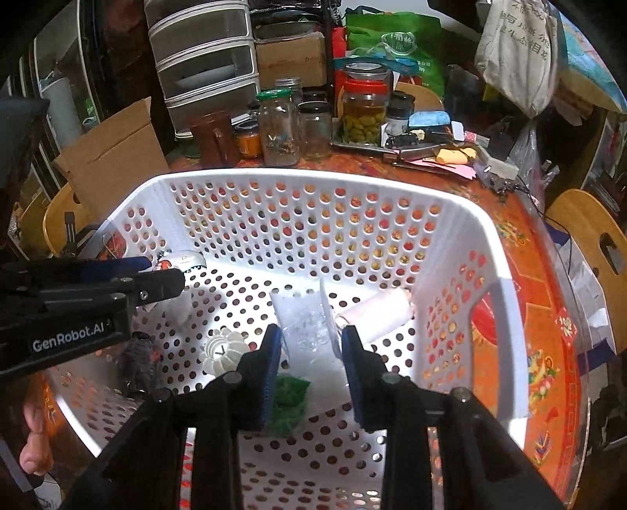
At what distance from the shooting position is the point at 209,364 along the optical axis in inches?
7.80

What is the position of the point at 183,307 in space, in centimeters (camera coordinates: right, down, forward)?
(-14.3, 4.3, 24.0)

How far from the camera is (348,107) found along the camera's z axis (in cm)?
42.3

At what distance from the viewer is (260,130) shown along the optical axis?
401 mm

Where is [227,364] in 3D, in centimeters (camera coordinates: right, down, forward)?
(-7.4, 8.3, 18.9)

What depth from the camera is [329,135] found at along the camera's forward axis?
0.443 meters

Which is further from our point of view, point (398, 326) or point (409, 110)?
point (409, 110)

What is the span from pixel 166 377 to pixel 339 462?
7.28 inches

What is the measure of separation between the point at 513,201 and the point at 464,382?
0.465m

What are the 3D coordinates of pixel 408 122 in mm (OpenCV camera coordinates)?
(220, -331, 440)

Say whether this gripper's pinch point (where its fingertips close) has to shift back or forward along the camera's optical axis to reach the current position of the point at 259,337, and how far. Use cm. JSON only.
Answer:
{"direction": "forward", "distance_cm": 9.4}

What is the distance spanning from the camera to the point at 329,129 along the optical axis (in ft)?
1.420

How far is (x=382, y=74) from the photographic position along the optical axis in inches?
14.63

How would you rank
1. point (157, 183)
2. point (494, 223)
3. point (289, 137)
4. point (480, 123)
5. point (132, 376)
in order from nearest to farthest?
point (132, 376) < point (157, 183) < point (494, 223) < point (289, 137) < point (480, 123)

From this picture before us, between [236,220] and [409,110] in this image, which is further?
[409,110]

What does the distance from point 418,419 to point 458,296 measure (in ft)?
0.417

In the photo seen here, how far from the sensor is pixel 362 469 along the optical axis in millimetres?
143

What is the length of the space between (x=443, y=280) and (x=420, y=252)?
3.2 centimetres

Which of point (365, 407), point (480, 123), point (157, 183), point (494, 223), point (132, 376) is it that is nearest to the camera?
point (365, 407)

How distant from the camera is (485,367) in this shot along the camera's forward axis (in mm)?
192

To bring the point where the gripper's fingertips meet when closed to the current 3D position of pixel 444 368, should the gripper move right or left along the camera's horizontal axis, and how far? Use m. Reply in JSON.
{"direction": "right", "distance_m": 0.096}

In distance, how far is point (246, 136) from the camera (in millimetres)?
438

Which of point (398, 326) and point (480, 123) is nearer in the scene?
point (398, 326)

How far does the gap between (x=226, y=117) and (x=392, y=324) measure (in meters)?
0.471

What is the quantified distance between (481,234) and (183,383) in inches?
11.17

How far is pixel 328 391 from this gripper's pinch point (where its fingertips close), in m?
0.083

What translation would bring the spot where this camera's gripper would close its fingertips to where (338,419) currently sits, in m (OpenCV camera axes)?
(0.021, 0.089, 0.043)
